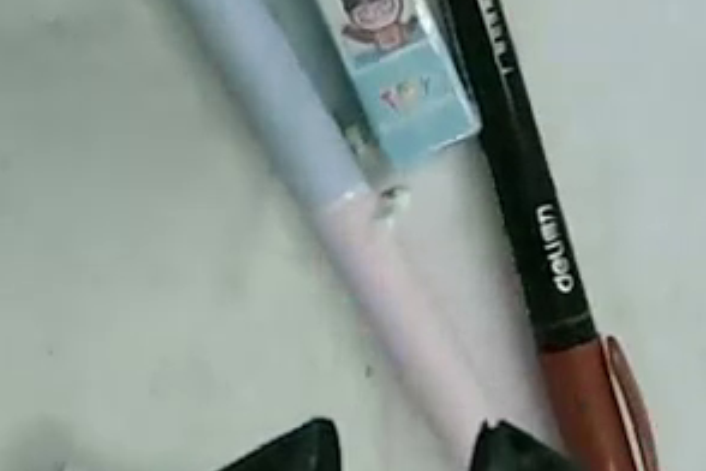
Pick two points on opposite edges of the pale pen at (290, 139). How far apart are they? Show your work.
True span ≈ 1.3 cm
Edge pixels: (268, 153), (332, 115)
Span in pixels = √((332 - 268)² + (153 - 115)²) = 74 px
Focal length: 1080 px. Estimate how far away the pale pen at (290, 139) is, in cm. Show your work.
Depth = focal length · true span / span in pixels = 1080 · 1.3 / 74 = 19.0 cm
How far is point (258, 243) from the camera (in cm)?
19.3
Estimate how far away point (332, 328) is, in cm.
19.6
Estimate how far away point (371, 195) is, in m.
0.188
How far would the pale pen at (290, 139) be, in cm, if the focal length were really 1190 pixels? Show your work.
Depth = focal length · true span / span in pixels = 1190 · 1.3 / 74 = 20.9 cm
